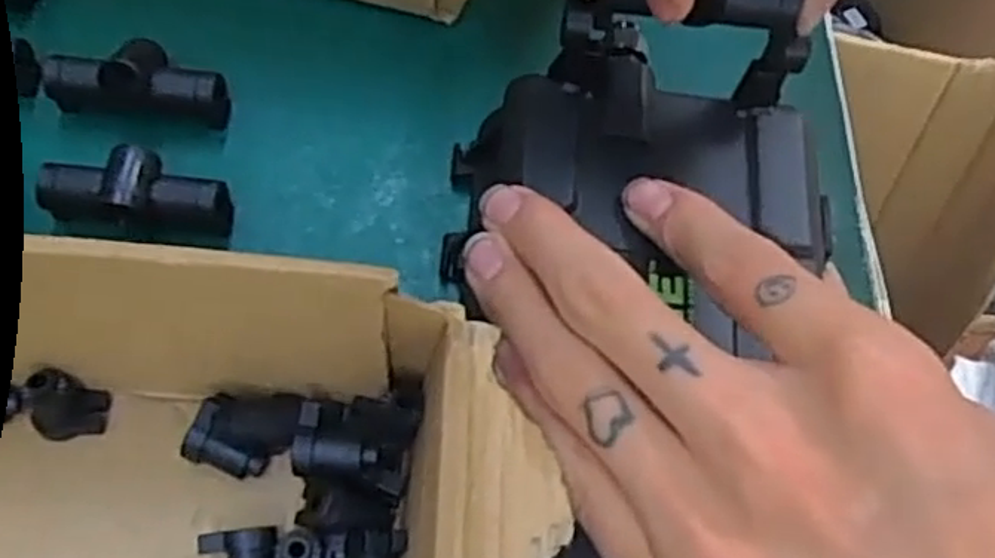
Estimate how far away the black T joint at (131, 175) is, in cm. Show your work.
Opposite edges: (36, 194), (225, 183)
Real size ≈ 5.3 cm
Apparent size = √((225 - 36)² + (194 - 183)²) = 189 px
Focal length ≈ 900 px
Distance from the camera = focal length × real size / apparent size = 900 × 5.3 / 189 = 25.2 cm
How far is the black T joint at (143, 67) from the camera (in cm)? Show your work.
Opposite edges: (42, 86), (221, 75)
Real size ≈ 5.3 cm
Apparent size = √((221 - 42)² + (86 - 75)²) = 179 px
Distance from the camera = focal length × real size / apparent size = 900 × 5.3 / 179 = 26.6 cm
